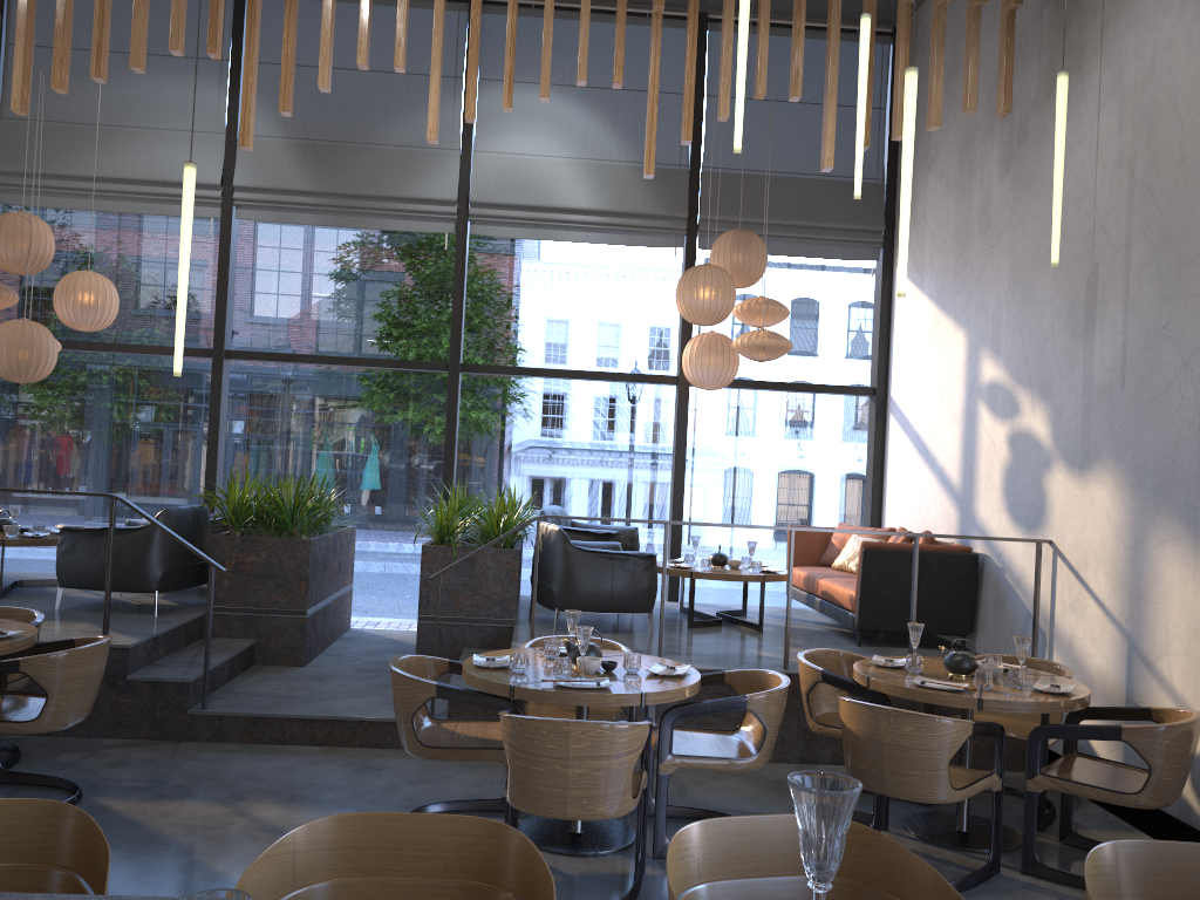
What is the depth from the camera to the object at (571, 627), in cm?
504.2
